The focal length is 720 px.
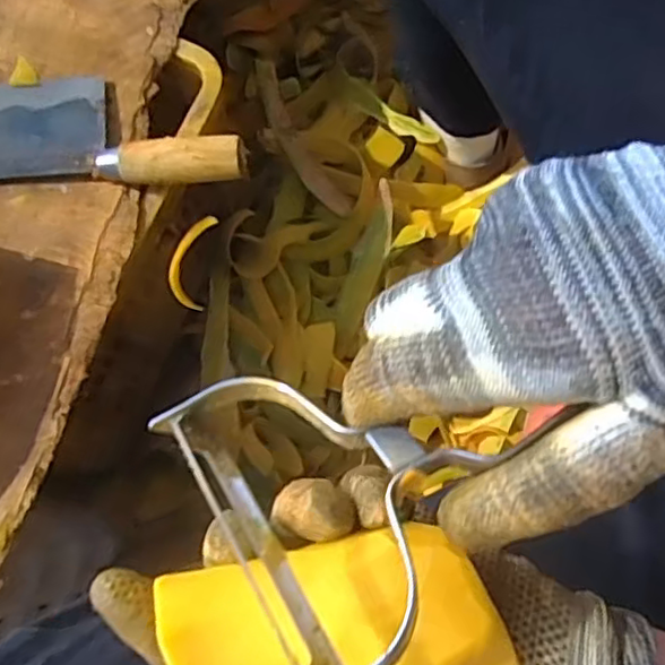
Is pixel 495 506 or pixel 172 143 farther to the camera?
pixel 172 143

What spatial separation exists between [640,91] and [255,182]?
46.1 centimetres

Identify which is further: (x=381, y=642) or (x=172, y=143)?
(x=172, y=143)

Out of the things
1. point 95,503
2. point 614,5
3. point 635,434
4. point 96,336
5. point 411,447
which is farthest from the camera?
point 95,503

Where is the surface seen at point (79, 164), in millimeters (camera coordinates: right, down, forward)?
(-179, -119, 524)

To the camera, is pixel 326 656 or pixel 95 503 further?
pixel 95 503

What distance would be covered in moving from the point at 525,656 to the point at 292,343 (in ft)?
1.632

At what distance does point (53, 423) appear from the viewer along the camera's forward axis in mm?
491

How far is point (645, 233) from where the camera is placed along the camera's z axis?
172mm

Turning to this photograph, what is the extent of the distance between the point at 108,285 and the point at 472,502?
1.285ft

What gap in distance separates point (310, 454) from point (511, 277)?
1.902 feet

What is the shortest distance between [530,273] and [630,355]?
0.030m

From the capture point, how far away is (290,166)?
723mm

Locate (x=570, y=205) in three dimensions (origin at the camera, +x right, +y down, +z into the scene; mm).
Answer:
(61, -32, 181)

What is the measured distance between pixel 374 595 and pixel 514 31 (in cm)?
29.4

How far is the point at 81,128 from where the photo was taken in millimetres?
532

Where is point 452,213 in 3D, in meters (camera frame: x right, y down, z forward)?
(0.128, -0.126, 0.758)

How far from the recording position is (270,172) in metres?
0.743

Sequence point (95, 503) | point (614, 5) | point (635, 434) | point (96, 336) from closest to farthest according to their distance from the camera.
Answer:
1. point (635, 434)
2. point (614, 5)
3. point (96, 336)
4. point (95, 503)

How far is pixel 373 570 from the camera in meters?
0.208

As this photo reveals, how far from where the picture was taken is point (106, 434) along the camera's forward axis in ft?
2.141

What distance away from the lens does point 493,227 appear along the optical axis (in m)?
0.186

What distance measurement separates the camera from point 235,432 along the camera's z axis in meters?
0.692
